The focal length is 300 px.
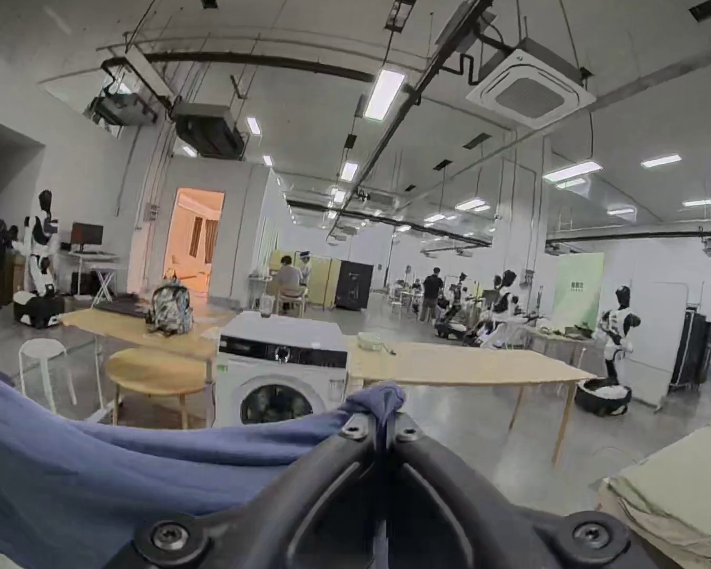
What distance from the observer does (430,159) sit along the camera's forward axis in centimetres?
861.6

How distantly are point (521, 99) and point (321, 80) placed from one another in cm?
475.2

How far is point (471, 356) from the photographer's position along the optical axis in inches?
76.90

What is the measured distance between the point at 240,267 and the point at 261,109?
4.35 meters

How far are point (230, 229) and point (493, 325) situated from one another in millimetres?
5269

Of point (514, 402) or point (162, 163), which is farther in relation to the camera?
point (162, 163)

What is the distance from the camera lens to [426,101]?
5.71m

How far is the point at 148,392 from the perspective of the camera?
1.26 metres

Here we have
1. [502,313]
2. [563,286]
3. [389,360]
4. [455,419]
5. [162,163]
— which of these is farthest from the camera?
[162,163]

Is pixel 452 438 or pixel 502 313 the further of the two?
pixel 502 313

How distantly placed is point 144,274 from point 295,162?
5442mm

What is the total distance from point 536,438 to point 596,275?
9.753 feet

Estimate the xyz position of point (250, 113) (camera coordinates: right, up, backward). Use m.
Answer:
(-2.952, 4.644, -7.066)

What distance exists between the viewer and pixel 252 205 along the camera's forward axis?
19.469 ft

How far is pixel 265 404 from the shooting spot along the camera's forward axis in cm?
130.7

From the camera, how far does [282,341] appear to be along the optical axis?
50.29 inches

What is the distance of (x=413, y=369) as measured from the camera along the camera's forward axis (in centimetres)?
152.5

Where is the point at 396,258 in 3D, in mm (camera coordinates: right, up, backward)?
(1158, 720, -8333)

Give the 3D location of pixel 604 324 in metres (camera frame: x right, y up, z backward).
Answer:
(3.017, -0.493, -2.785)

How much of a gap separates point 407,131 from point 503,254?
4.13 metres

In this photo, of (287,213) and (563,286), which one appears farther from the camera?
(287,213)

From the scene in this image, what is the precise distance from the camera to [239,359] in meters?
1.23

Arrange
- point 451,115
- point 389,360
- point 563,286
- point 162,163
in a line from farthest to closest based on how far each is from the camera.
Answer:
point 451,115, point 162,163, point 563,286, point 389,360
